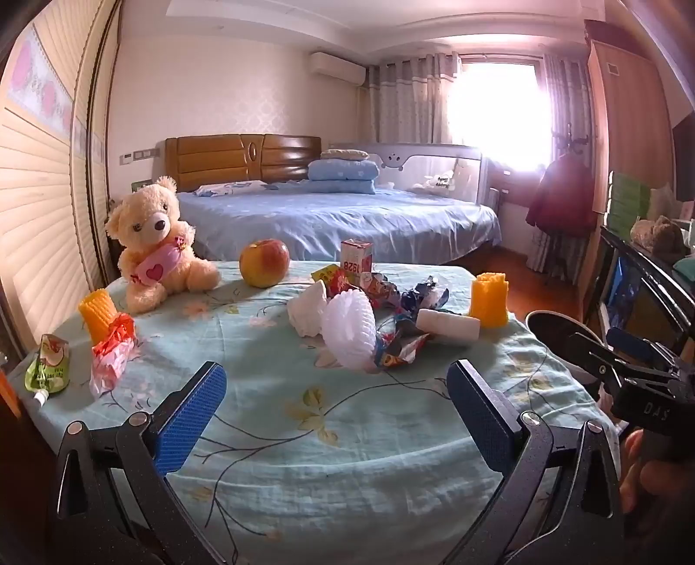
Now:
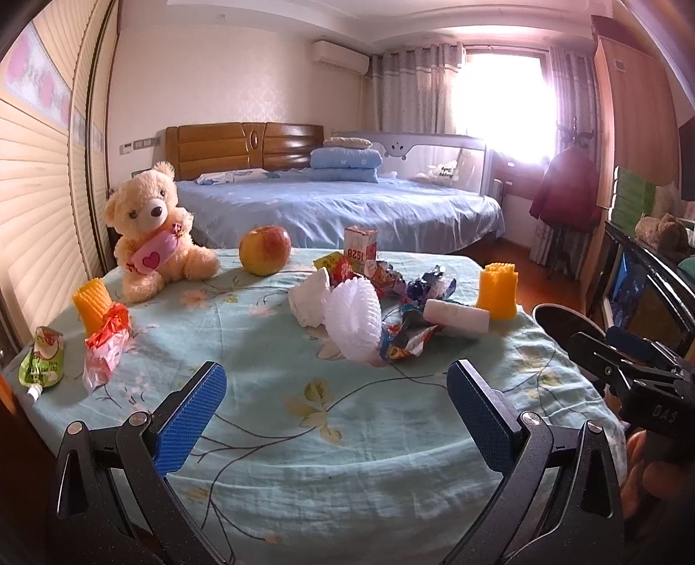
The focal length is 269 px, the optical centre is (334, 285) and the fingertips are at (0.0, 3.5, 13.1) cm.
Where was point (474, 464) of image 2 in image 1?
[465, 463]
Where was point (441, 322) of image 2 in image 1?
[433, 330]
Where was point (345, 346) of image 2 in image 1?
[341, 354]
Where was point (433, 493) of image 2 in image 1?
[424, 490]
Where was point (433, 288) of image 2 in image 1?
[426, 298]
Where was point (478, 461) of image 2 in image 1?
[469, 461]
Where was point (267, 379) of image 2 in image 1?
[267, 386]
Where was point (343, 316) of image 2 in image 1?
[339, 326]
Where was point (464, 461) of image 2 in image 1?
[456, 461]
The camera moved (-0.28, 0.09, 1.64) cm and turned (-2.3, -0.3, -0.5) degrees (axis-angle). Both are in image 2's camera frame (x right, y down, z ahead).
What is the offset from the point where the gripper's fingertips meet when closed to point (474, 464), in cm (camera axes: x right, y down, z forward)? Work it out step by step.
Match in image 1: (465, 463)
Lens distortion: too large to triangulate
Depth ~ 15.2 cm
Right of the camera ~ 10.9 cm
Down from the camera ~ 13.8 cm
Offset = (right, down, depth) - fingertips = (10.9, 13.8, 15.2) - (0.0, 3.5, 13.1) = (10.9, 10.3, 2.1) cm
Between the fingers? no
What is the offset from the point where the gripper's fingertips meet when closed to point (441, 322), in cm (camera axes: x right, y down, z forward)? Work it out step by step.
Match in image 1: (433, 330)
Lens distortion: small
Without the rotation = (433, 330) rotated by (2.3, 0.3, 0.5) degrees = (434, 320)
Shift in x = 434 - 441 = -7 px, too small to triangulate
Depth ~ 27.9 cm
Right of the camera ~ 11.8 cm
Down from the camera ~ 4.1 cm
Offset = (right, down, depth) - fingertips = (11.8, 4.1, 27.9) - (0.0, 3.5, 13.1) = (11.8, 0.6, 14.8) cm
Between the fingers? no
